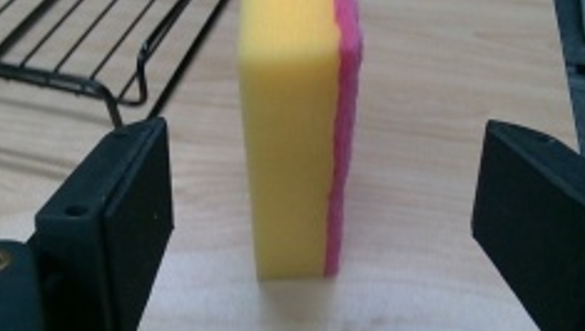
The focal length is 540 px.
estimated depth of pixel (x=352, y=240) (inches)	9
distance camera to pixel (x=51, y=247) (inches)	3
closest between pixel (x=327, y=33) and pixel (x=516, y=260)	pixel (x=516, y=260)
pixel (x=225, y=327) depth from viewpoint (inches)	8
Distance (pixel (x=225, y=327), pixel (x=516, y=260)) (inches)	5
distance camera to pixel (x=563, y=232) (inches)	3
